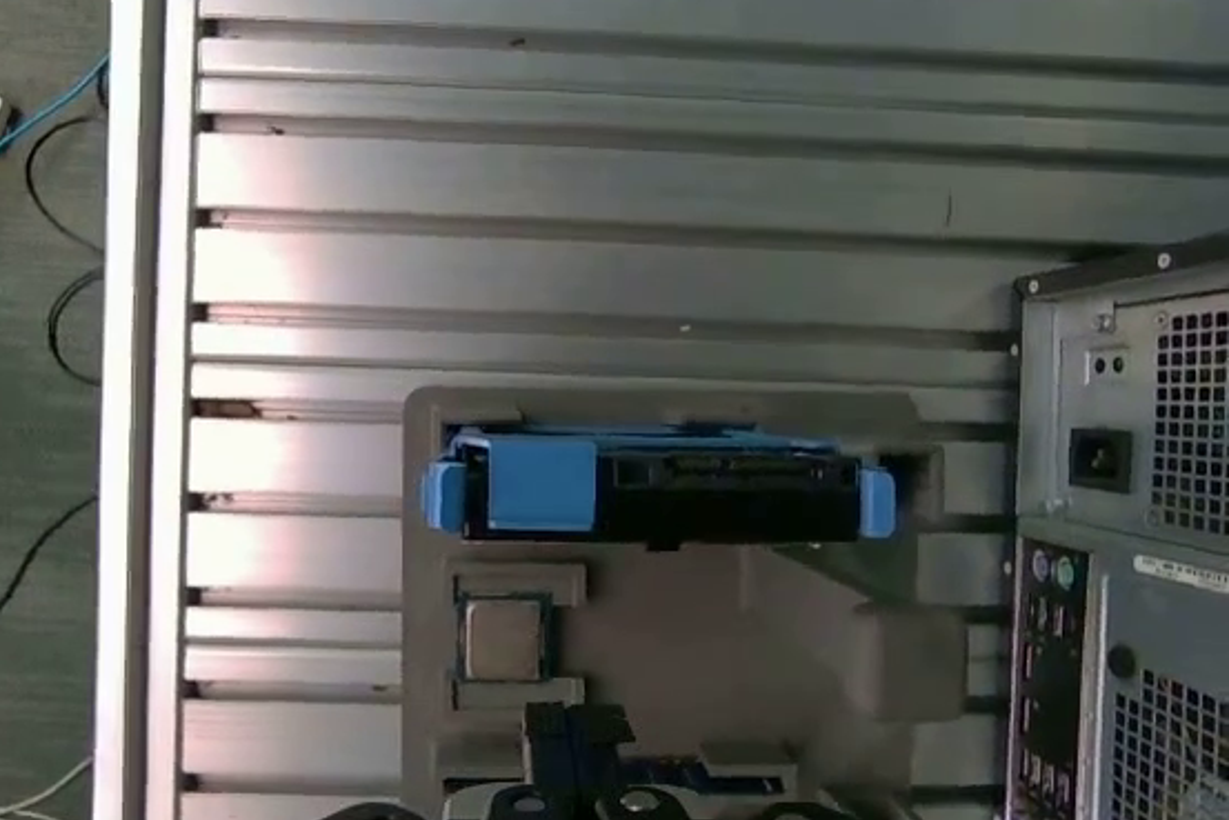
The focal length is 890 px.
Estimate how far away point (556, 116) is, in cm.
37.5
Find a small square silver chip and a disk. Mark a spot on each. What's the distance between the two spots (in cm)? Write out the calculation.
Small square silver chip: pixel (501, 638), depth ≈ 35.5 cm
Disk: pixel (665, 490), depth ≈ 22.0 cm
Difference across the image ≈ 8.5 cm
Depth difference = 35.5 − 22.0 = 13.5 cm
Total distance = √(difference across the image² + depth difference²) = √(8.5² + 13.5²) = 16.0 cm
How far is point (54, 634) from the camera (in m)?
1.195
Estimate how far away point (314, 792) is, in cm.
37.5
